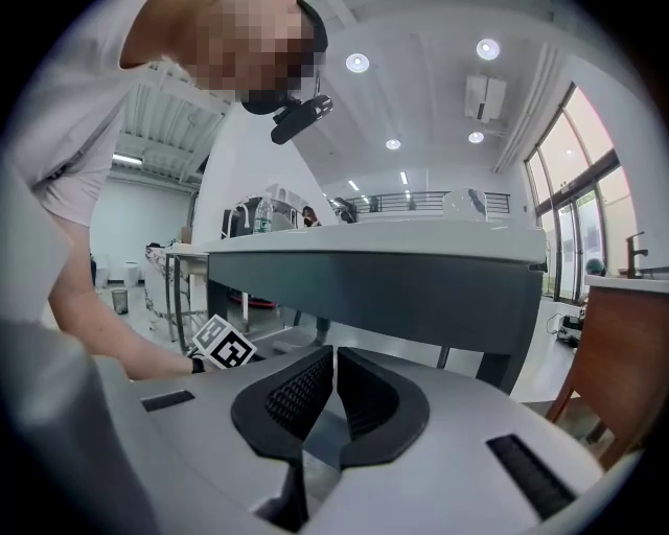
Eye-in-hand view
Tell me if pixel 195,262 is nearer to the camera than 1700 mm. Answer: Yes.
how far away is pixel 365,213 from pixel 225,232
[millimetres] Answer: 5560 mm.
Looking at this photo, what's the depth of pixel 240,270, in millimetres? Answer: 285 mm.
Depth estimate for pixel 225,232, please. [millimetres] Answer: 1469 mm.
how much deeper in the frame is pixel 330,145 than pixel 416,301
[millimetres] Answer: 5151 mm.
